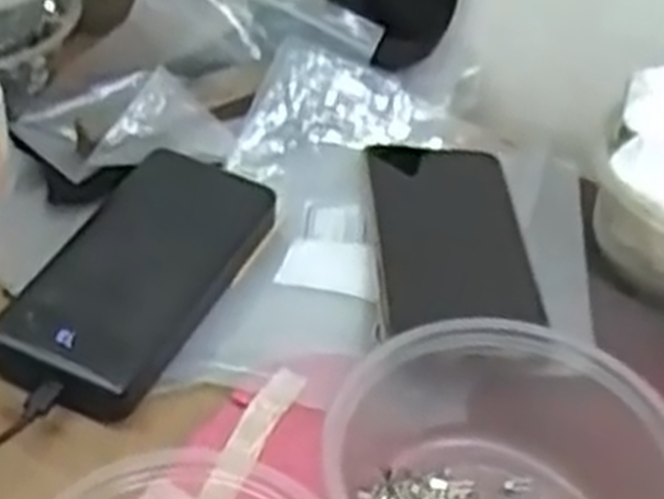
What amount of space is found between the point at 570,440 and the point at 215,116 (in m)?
0.254

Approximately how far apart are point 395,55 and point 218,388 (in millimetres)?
248

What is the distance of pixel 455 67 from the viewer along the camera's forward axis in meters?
0.662

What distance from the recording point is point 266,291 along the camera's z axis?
0.562 metres

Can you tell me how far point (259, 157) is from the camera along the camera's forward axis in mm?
618

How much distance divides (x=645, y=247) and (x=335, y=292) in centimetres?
14.9

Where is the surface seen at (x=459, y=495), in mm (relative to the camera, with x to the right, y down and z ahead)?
(53, 102, 473)

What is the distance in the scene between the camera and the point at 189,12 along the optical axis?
668 mm

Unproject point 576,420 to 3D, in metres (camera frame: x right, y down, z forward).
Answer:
(0.107, 0.075, 0.504)

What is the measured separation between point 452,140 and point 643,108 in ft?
0.383

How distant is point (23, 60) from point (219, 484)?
269 millimetres

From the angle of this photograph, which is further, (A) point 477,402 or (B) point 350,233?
(B) point 350,233

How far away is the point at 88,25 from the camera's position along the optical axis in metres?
0.643

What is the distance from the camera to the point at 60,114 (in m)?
0.639

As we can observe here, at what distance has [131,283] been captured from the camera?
52.9 centimetres

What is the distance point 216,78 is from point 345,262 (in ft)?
0.493

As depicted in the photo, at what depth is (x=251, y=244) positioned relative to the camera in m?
0.580

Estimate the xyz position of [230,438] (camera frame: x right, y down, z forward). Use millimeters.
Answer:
(-44, 82, 490)

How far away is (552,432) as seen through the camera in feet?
1.636
